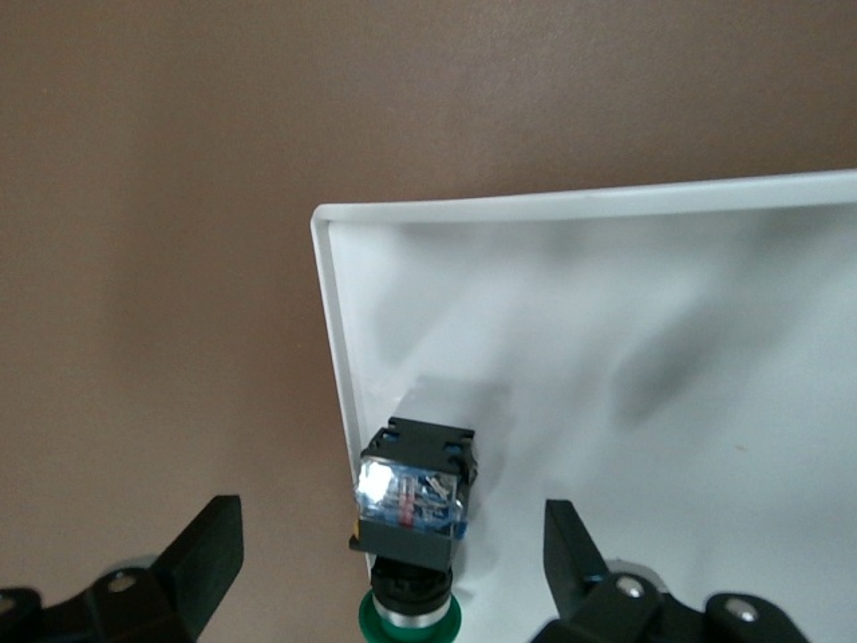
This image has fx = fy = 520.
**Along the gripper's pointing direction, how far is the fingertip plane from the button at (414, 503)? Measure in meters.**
0.007 meters

